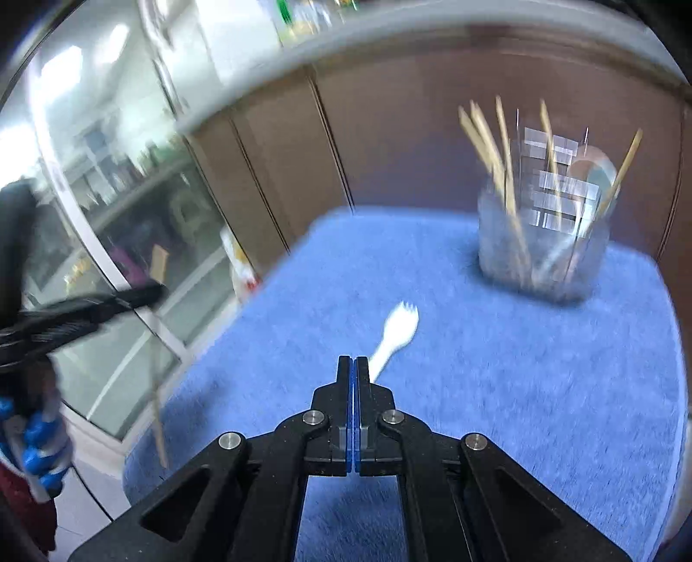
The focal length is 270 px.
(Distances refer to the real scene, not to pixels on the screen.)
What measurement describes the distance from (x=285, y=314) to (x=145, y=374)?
1.003 meters

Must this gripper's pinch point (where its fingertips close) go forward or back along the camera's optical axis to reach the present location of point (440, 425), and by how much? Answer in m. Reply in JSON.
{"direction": "forward", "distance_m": 0.052}

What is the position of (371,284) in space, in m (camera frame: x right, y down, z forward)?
(0.023, -0.013, 0.315)

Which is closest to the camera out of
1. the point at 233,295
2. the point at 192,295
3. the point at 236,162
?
the point at 236,162

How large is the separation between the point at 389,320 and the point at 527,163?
0.219 m

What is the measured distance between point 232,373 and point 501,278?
315mm

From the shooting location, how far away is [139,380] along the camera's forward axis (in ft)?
2.694

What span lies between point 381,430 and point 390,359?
0.162 meters

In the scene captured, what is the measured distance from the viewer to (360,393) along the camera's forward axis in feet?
0.312

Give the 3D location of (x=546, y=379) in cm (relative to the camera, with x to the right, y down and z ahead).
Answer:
(16.4, 7.1, 17.2)

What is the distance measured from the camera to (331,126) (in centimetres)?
37.7

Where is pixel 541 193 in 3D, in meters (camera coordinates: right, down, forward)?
(0.175, -0.094, 0.187)

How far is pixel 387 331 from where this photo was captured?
24.8 cm

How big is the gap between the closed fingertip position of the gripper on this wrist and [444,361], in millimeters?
122

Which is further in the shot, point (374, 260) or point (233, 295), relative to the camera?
point (233, 295)

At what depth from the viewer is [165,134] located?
2.266 feet

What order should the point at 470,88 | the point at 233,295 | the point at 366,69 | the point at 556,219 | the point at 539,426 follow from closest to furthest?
the point at 539,426 < the point at 556,219 < the point at 470,88 < the point at 366,69 < the point at 233,295

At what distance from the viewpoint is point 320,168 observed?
45.7cm

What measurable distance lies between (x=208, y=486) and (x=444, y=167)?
40.7 cm

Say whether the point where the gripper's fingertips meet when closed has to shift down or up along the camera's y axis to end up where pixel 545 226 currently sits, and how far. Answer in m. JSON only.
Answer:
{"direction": "up", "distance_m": 0.098}

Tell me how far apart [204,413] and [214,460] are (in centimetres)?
23.9

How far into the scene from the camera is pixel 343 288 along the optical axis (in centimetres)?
32.5

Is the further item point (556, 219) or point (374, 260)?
point (374, 260)

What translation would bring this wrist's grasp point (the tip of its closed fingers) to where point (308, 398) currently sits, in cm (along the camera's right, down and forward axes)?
(-4.1, 5.8, 10.0)

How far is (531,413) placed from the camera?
0.521 ft

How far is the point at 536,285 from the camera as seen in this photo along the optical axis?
0.223 metres

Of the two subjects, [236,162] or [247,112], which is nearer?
[247,112]
